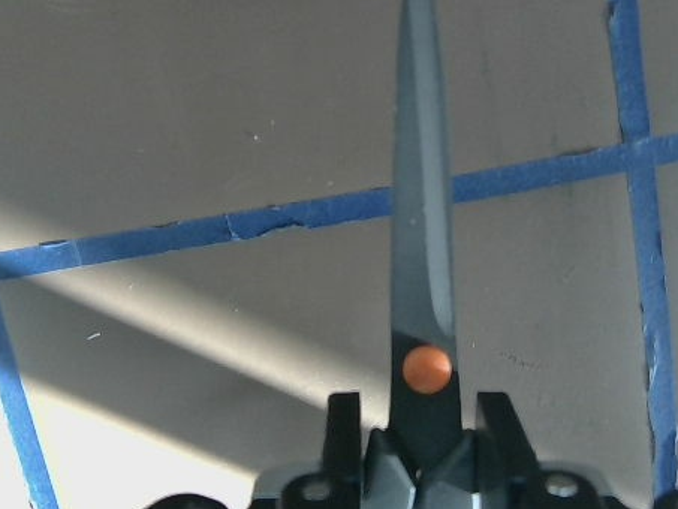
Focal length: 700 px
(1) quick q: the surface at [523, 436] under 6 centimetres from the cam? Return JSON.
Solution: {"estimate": false}
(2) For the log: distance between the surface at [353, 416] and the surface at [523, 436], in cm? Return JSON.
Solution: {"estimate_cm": 3.4}
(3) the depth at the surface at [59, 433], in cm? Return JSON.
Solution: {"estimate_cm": 26.5}
